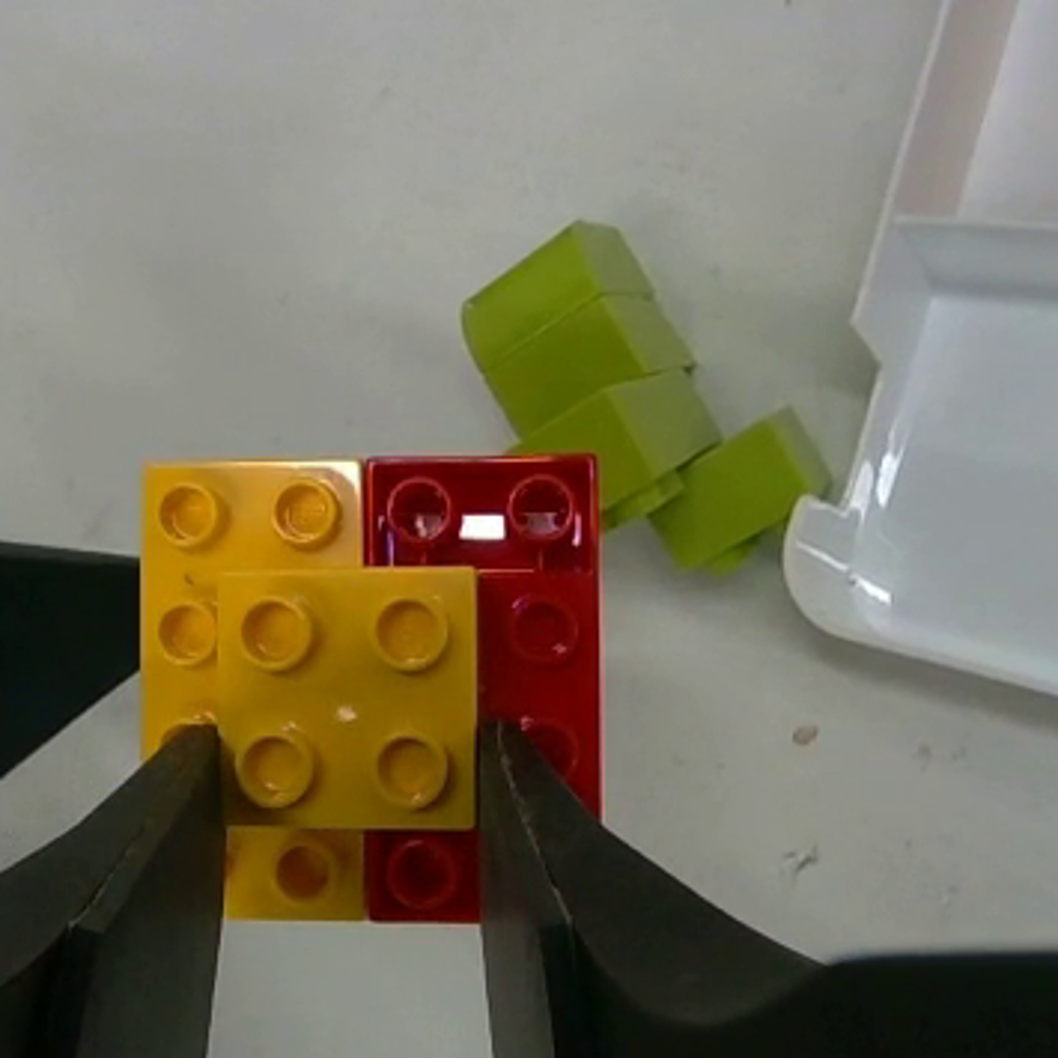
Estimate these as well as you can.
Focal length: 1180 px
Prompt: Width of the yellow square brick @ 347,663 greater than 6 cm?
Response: no

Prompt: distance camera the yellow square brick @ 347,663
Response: approximately 0.141 m

